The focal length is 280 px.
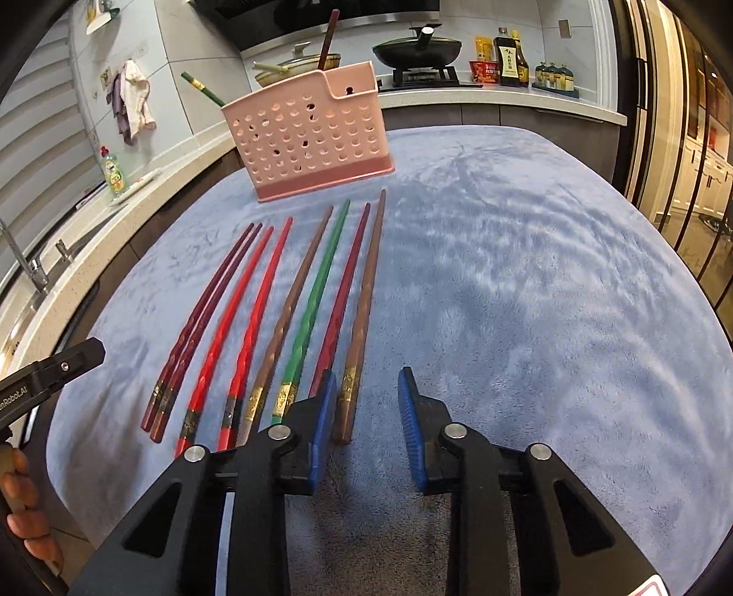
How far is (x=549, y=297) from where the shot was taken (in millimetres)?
143

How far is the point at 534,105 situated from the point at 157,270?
95.6 centimetres

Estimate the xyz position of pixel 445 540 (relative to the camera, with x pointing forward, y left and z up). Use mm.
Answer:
(78, -29, -89)

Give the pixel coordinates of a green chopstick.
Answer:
(202, 90)

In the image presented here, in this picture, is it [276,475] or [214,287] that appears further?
[214,287]

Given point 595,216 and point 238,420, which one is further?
point 595,216

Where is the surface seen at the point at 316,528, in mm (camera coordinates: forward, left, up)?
(90, 22, -92)

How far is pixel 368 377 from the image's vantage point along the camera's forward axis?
0.137m

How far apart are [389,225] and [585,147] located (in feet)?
3.051

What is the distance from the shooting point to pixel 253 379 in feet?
0.486

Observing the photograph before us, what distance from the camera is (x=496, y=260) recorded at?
0.567 ft

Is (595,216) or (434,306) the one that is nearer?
(434,306)

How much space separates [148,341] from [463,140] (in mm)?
479

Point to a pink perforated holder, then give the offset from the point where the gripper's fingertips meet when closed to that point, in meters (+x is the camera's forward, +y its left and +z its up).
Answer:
(311, 142), offset (0.148, 0.065, 0.223)

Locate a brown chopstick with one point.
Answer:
(328, 38)

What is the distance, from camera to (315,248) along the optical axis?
0.223 meters

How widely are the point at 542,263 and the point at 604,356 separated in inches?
3.04

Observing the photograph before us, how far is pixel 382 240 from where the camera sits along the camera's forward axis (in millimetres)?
212

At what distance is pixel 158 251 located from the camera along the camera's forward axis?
1.093 ft

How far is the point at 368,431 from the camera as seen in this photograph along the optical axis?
4.65 inches
